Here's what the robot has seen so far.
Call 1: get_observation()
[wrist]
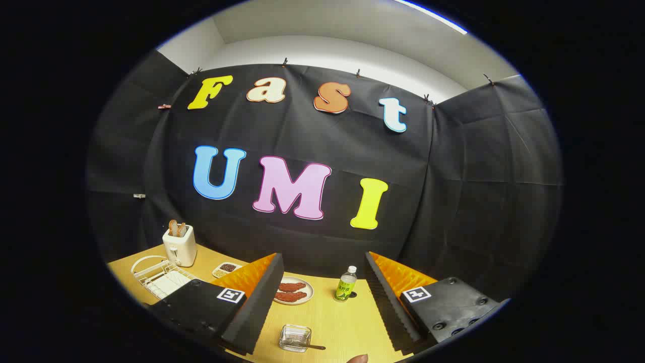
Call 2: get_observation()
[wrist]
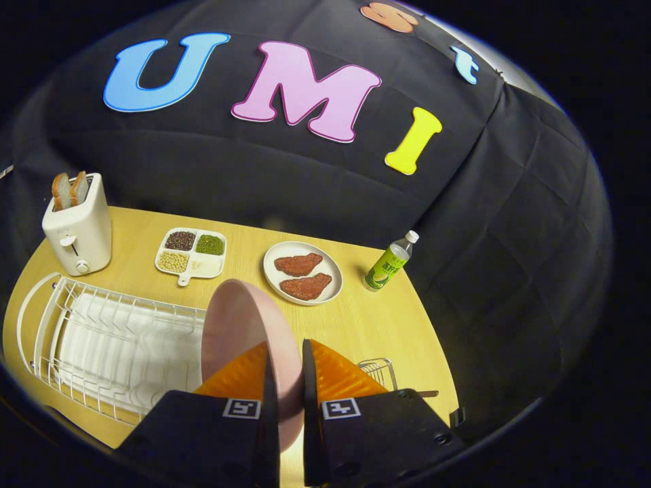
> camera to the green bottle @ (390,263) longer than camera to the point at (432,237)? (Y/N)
N
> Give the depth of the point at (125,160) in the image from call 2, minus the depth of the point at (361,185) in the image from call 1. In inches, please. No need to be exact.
-19 in
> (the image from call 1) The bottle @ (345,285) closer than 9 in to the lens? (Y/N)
N
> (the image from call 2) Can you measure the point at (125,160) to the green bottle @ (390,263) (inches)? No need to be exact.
approx. 30 in
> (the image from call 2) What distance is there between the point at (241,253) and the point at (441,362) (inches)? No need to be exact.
approx. 25 in
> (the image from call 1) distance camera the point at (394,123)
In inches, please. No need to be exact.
approx. 34 in
